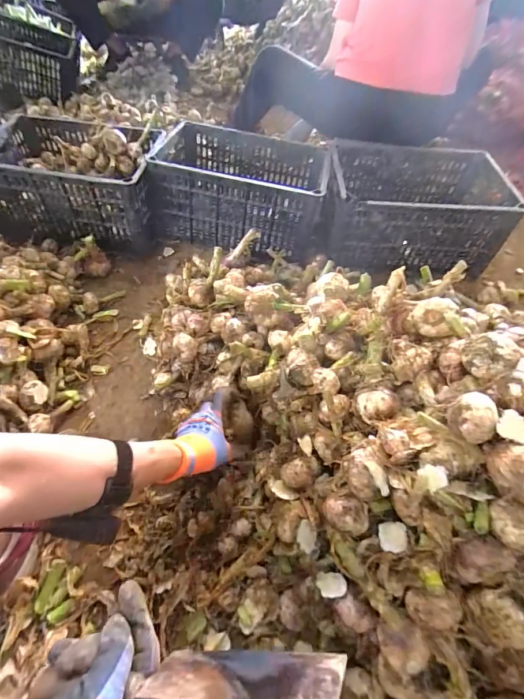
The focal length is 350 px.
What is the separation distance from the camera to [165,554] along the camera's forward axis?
54.8 centimetres

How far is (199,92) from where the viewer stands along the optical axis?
5.641 ft

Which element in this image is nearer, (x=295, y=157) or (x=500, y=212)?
(x=500, y=212)

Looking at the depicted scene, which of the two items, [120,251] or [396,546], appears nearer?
[396,546]

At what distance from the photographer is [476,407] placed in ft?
1.220

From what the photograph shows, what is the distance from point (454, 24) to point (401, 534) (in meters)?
1.328

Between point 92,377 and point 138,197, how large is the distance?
0.463 metres

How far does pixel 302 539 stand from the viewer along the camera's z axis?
1.490 ft

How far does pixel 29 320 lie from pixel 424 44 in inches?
51.79

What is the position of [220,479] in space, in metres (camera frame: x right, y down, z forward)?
(-0.076, 0.222, 0.615)

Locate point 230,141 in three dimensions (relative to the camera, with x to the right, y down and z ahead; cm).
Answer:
(-9.8, -61.7, 98.2)

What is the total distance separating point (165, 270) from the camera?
0.929 m

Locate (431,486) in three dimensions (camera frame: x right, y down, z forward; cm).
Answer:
(17.9, 14.5, 39.2)

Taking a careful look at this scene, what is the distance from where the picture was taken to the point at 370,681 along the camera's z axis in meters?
0.455

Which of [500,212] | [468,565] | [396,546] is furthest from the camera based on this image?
[500,212]

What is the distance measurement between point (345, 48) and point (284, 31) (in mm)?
1100

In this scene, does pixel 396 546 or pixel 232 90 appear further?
pixel 232 90

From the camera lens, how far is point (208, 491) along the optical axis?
60.3cm

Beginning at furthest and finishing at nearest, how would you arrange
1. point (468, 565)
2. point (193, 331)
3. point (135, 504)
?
point (193, 331) → point (135, 504) → point (468, 565)

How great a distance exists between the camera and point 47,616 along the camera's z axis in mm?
488

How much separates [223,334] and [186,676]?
1.550ft

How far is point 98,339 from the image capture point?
2.534 ft

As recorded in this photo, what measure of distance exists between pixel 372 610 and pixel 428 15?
1374 mm
